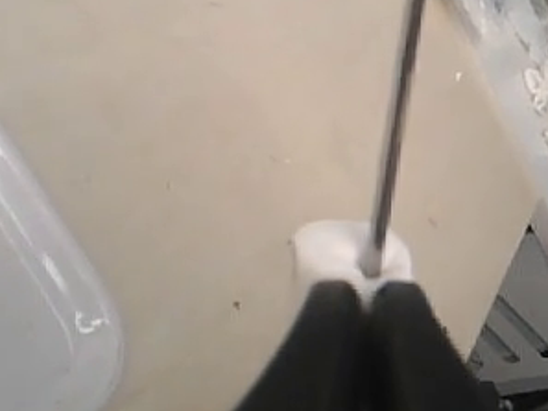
(1) From this vantage point, how far off is the surface at <489, 251>? No need to be exact.
Solution: Around 72 cm
(2) From this vantage point, how far off is the surface at <451, 59>? No need to be exact.
Solution: Around 79 cm
(3) From this vantage point, how far off is the surface at <480, 323>? No need to be exact.
Solution: Around 66 cm
(4) From this vantage point, how far off is the surface at <414, 76>? No need to be exact.
Solution: Around 71 cm
(5) From this vantage point, how far off is the surface at <416, 135>? No need to be exact.
Solution: Around 68 cm
(6) From this vantage point, how far off is the surface at <416, 109>? No need to be exact.
Solution: Around 69 cm
